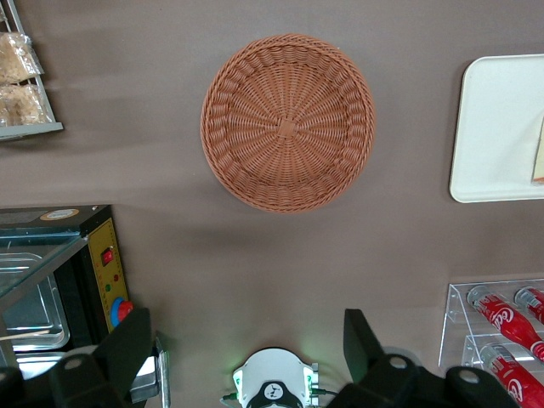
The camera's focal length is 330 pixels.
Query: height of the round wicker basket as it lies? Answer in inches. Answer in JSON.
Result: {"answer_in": 2.4}
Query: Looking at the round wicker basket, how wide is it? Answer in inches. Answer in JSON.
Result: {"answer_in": 11.3}
